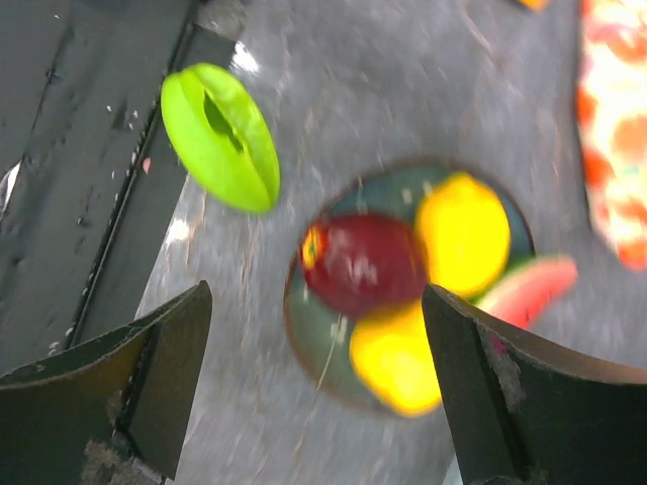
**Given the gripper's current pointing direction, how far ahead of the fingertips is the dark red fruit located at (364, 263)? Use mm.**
Close to 63 mm.

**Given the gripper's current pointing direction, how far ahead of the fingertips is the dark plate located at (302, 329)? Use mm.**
Close to 65 mm.

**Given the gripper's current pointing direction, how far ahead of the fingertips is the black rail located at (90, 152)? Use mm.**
Close to 134 mm.

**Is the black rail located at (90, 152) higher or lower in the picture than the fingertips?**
The black rail located at (90, 152) is higher in the picture.

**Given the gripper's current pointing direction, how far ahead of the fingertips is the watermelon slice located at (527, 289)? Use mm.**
Close to 85 mm.

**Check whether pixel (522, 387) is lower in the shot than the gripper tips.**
Yes.

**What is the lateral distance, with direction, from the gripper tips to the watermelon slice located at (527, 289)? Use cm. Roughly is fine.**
16 cm right.

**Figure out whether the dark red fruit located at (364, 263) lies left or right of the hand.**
For the dark red fruit located at (364, 263), it's right.

